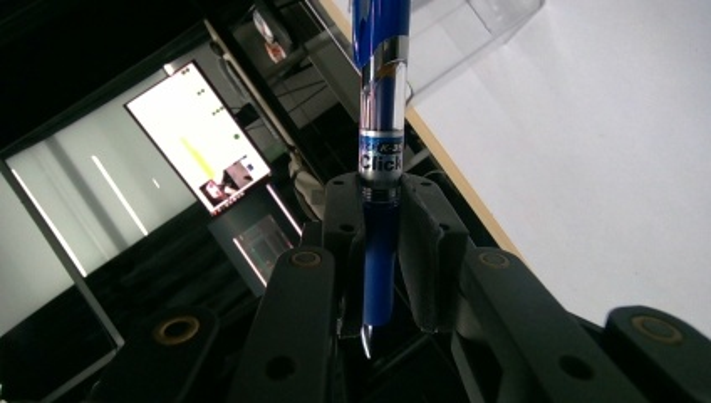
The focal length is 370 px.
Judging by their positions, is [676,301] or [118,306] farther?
[118,306]

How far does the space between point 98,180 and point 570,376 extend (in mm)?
3363

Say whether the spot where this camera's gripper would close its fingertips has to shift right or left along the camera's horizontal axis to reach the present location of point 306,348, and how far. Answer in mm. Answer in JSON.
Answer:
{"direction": "left", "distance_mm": 17}

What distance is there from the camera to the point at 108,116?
2766mm

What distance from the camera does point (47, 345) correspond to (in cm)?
266.7

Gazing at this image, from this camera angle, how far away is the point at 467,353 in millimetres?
73

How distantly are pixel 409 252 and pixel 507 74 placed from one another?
0.802 ft

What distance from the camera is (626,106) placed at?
0.214 m

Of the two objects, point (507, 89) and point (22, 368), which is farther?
point (22, 368)

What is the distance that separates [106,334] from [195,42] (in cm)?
230.9

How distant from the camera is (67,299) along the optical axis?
2.705 metres

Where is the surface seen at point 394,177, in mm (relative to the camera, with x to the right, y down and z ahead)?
(10, -6, 93)

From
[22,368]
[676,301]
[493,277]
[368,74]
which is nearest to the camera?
[493,277]

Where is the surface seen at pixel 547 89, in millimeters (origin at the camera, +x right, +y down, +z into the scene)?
(137, -80, 259)

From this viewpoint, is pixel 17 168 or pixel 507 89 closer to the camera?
pixel 507 89

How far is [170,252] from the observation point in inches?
106.47

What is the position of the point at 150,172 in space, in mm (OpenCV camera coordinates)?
(-1582, -229, 2788)

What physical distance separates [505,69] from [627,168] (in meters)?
0.112

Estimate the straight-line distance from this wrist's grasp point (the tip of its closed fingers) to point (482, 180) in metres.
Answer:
0.355

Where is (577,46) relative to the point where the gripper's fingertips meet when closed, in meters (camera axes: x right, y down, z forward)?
(0.124, -0.096, 0.106)

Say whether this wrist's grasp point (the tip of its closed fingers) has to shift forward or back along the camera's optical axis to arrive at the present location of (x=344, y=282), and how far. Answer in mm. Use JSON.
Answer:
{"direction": "back", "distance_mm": 36}

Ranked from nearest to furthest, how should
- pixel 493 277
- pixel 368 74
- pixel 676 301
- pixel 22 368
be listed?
pixel 493 277
pixel 368 74
pixel 676 301
pixel 22 368

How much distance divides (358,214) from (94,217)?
331.8 cm

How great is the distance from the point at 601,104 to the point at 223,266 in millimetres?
2810

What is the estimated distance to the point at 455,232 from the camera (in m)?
0.078

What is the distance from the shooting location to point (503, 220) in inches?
17.77

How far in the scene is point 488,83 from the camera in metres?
0.312
